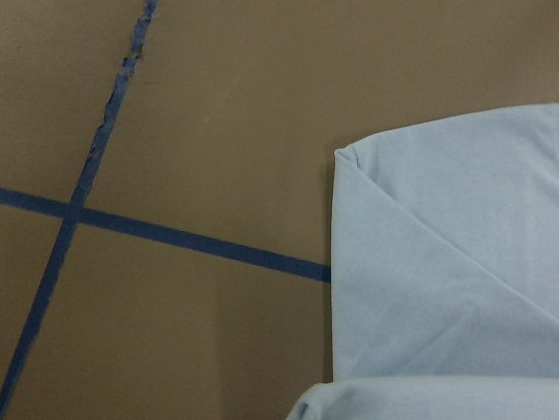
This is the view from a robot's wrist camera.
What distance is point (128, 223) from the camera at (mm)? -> 294 millimetres.
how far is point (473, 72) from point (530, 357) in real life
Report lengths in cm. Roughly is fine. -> 19 centimetres.
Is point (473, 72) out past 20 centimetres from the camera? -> Yes.
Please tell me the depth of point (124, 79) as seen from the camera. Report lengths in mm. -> 319 millimetres.
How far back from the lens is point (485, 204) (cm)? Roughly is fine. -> 29 centimetres.
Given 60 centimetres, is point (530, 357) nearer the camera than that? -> Yes.
